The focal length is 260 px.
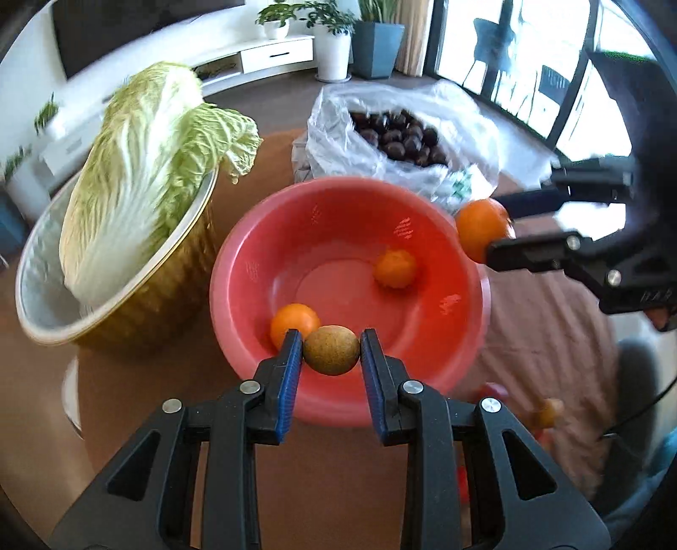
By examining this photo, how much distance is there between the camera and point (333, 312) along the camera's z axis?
0.22 metres

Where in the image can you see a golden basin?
(140, 296)

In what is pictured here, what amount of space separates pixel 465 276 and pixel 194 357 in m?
0.23

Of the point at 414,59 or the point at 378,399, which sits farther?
the point at 414,59

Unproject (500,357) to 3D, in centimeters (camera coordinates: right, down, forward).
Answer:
(15.5, 7.9, 19.2)

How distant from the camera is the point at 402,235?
0.751 ft

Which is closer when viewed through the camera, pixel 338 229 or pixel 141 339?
pixel 141 339

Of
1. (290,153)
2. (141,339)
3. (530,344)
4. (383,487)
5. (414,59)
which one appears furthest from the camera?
(414,59)

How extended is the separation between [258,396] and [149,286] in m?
0.12

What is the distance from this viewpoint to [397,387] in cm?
8.1

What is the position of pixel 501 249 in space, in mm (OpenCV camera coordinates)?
(86, -11, 111)

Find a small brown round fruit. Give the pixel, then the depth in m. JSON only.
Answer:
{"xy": [331, 350], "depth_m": 0.113}

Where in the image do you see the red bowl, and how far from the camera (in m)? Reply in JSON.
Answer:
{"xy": [219, 292], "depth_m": 0.162}

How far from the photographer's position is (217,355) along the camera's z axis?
19.4 centimetres

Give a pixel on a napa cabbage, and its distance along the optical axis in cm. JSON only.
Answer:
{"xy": [140, 168], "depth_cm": 12.8}

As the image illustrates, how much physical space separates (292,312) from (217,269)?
61 millimetres

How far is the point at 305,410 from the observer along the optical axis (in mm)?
126

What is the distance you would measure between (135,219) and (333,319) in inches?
6.72

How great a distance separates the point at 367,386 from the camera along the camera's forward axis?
0.10m

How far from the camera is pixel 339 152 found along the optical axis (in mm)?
231

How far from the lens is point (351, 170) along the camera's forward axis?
0.747 ft
